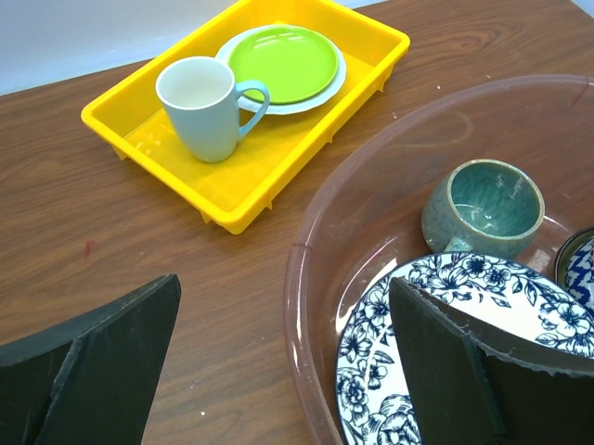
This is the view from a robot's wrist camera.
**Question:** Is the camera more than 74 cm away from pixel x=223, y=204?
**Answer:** no

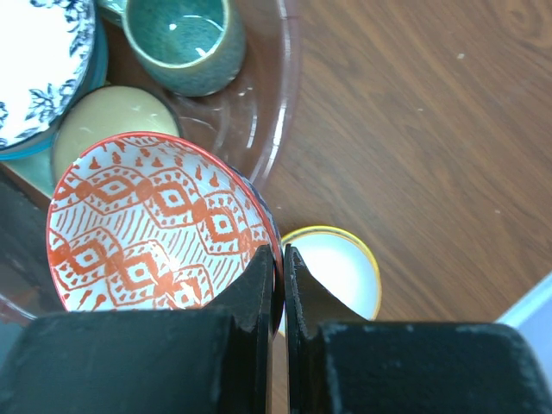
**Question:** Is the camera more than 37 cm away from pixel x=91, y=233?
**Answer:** no

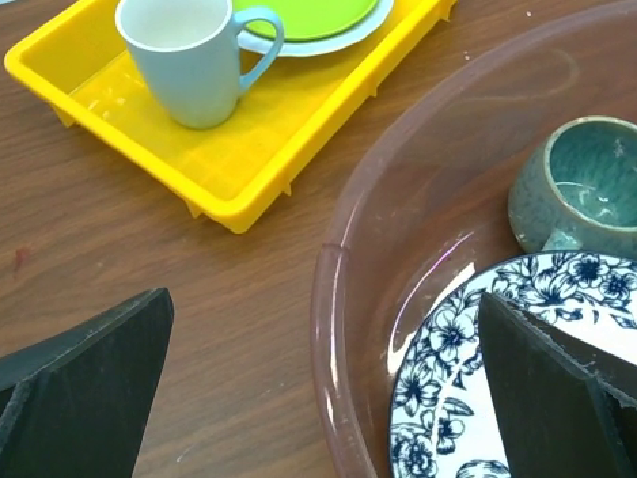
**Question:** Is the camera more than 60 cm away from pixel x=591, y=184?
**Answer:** no

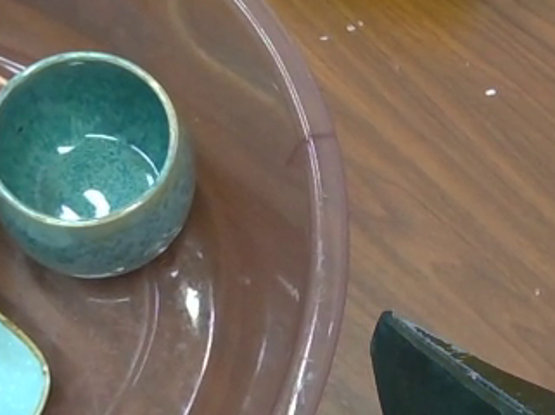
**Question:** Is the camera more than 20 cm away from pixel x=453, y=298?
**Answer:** yes

